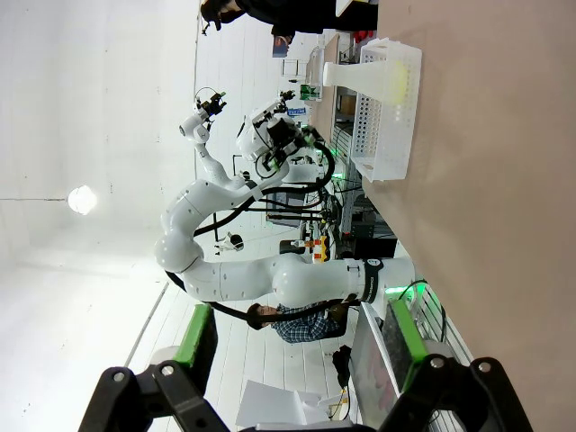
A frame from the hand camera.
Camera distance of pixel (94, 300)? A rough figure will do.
It's about 311cm away.
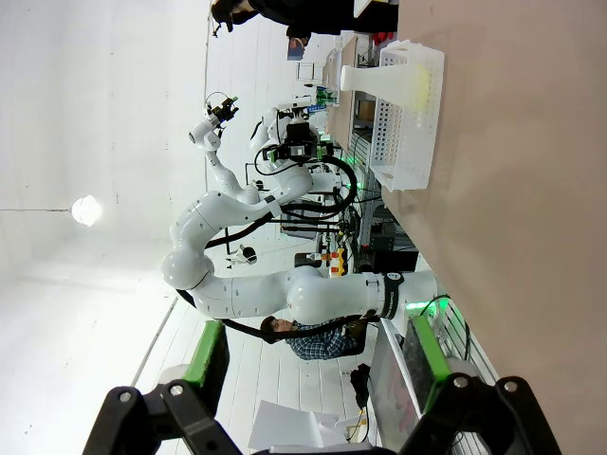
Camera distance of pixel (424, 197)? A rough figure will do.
It's about 65cm away.
